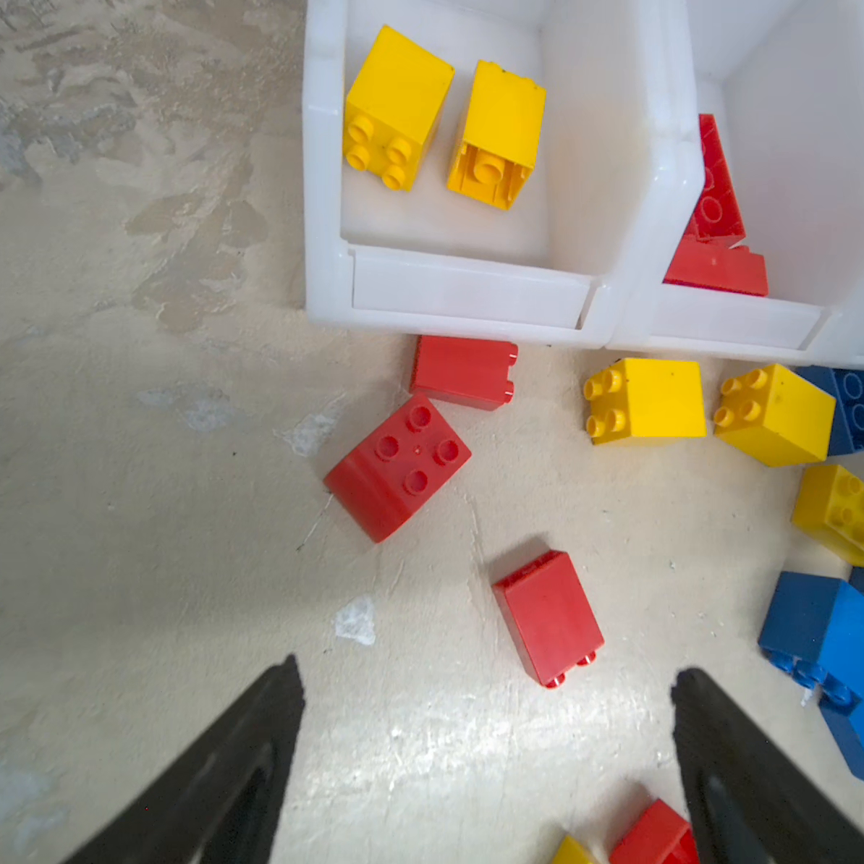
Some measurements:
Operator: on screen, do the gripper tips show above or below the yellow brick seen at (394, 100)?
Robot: below
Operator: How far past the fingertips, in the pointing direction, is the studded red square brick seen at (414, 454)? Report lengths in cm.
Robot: ~9.6 cm
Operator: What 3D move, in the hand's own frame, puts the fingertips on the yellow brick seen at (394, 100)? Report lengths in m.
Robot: left: 0.038 m, up: 0.107 m, forward: 0.157 m
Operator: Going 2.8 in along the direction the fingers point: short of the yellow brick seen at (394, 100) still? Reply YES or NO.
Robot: YES
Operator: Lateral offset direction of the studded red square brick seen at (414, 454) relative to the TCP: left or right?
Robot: left
